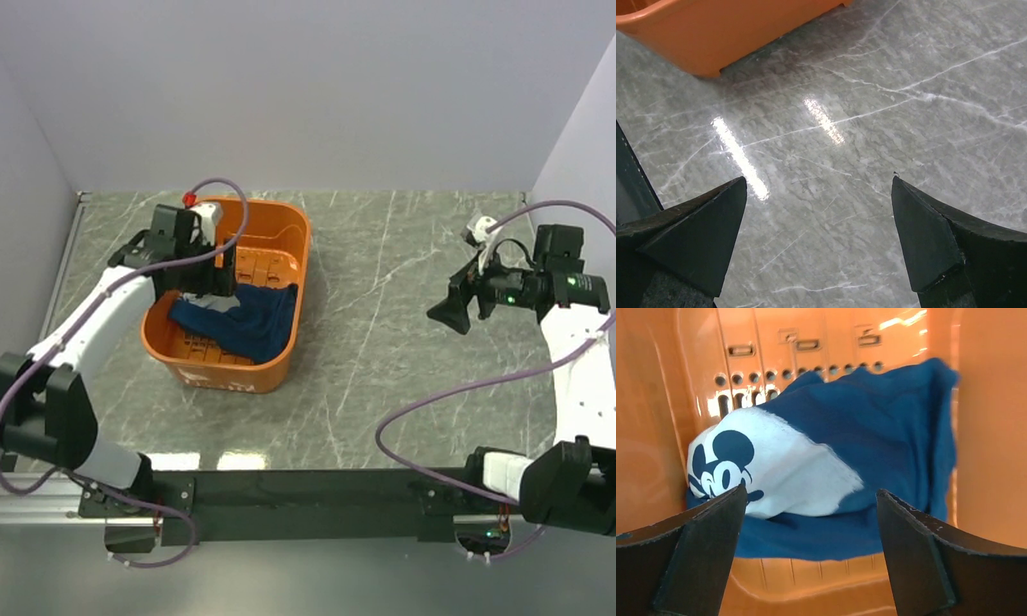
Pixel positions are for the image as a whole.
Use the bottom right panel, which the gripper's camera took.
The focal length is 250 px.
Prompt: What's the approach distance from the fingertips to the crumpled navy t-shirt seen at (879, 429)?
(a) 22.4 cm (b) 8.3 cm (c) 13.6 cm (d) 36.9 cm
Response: (b) 8.3 cm

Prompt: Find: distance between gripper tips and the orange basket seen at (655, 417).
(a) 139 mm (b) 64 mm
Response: (a) 139 mm

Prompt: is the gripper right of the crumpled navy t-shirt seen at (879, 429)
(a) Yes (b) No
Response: (b) No

